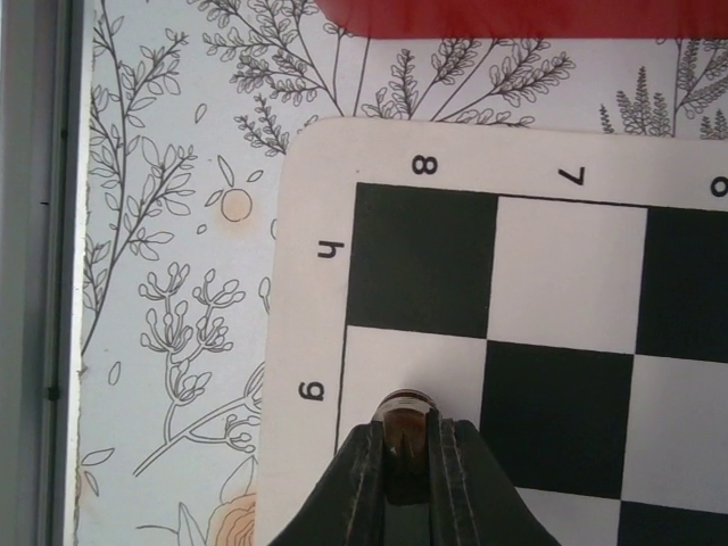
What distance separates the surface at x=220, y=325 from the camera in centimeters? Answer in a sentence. It's about 13.7 cm away.
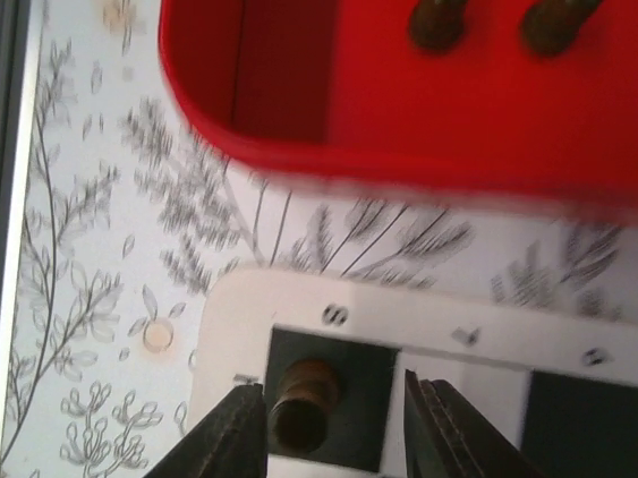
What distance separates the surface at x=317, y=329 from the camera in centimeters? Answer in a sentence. It's about 14.0 cm away.
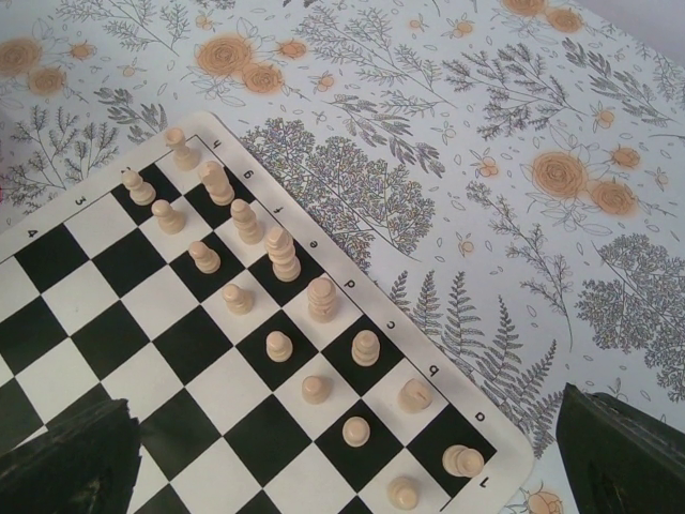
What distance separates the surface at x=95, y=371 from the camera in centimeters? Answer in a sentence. It's about 27.9 cm away.
